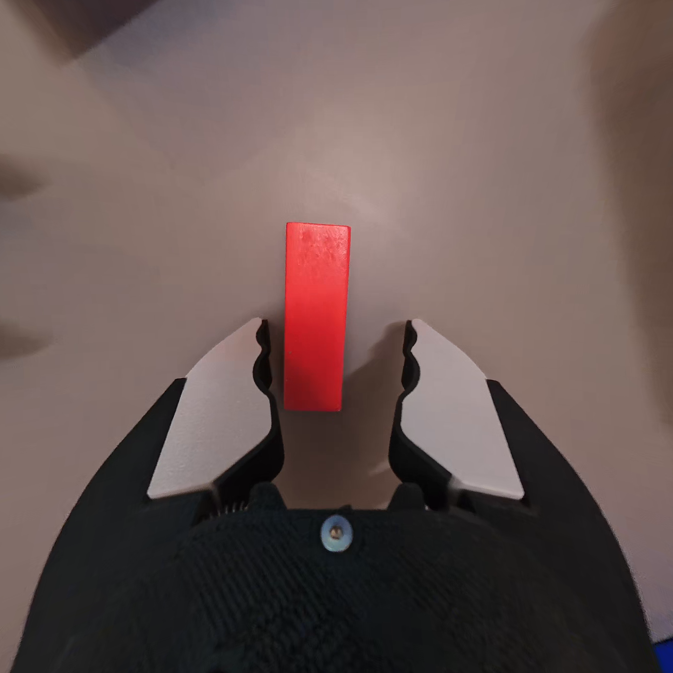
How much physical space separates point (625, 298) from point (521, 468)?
0.156m

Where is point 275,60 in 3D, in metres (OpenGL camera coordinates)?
(-0.027, 0.122, -0.125)

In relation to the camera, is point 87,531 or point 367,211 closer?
point 87,531

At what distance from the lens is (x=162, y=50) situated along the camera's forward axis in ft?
0.400

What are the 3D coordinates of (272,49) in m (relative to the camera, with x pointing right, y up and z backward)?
(-0.028, 0.126, -0.124)

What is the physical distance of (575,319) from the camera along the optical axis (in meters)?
0.157

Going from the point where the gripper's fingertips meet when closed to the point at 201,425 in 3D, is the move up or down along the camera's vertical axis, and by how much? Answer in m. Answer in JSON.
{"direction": "down", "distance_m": 0.031}

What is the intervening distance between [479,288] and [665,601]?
0.274 meters

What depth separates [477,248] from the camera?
5.76 inches

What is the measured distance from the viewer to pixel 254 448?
0.224ft

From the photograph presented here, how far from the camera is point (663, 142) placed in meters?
0.140

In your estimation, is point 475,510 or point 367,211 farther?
point 367,211

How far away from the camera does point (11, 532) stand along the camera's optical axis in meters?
0.165

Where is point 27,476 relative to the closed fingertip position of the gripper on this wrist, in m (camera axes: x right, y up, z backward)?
(-0.174, -0.086, -0.014)

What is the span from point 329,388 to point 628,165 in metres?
0.186

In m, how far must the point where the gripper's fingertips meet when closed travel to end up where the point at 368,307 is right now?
0.019

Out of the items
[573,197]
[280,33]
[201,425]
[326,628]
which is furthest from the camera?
[573,197]

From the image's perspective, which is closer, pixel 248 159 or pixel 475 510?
pixel 475 510

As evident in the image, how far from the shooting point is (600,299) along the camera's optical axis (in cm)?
15.5

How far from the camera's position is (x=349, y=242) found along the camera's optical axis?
129 millimetres

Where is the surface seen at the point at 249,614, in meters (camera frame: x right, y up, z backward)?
(-0.013, -0.040, -0.041)

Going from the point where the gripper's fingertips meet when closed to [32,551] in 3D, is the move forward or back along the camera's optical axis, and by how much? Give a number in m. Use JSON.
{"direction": "forward", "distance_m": 0.024}

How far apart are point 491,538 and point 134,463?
0.249 ft

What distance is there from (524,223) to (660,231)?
7.4cm

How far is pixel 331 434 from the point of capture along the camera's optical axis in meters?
0.164

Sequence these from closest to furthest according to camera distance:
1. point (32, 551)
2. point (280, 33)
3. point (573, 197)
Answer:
point (280, 33) < point (573, 197) < point (32, 551)

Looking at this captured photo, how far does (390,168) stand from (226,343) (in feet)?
0.368
